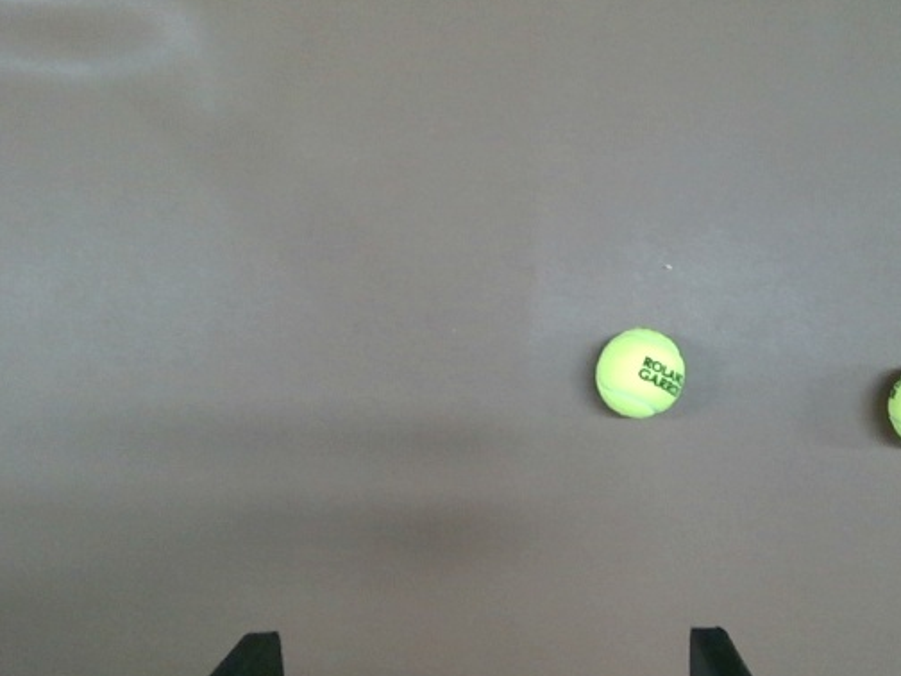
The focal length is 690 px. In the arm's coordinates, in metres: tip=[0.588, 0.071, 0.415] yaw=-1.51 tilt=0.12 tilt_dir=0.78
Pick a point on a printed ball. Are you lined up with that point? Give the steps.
Printed ball: at (640, 372)
Where the gripper would land: (554, 449)
Error right in the image ≈ 0.066 m
Error up in the image ≈ 0.063 m
Image right, in the arm's axes = (cos(yaw), sin(yaw)) = (cos(-1.51), sin(-1.51)) = (0.061, -0.998)
Image up, in the arm's axes = (-sin(yaw), cos(yaw)) = (0.998, 0.061)
Move = error right · image right + error up · image up = 0.066 · (0.061, -0.998) + 0.063 · (0.998, 0.061) = (0.067, -0.062) m
New position = tip + move = (0.588, 0.071) + (0.067, -0.062) = (0.655, 0.009) m
Distance to move = √(0.067² + (-0.062)²) = 0.091 m
Lined up (within 0.02 m)? 0.091 ≥ 0.02, so no
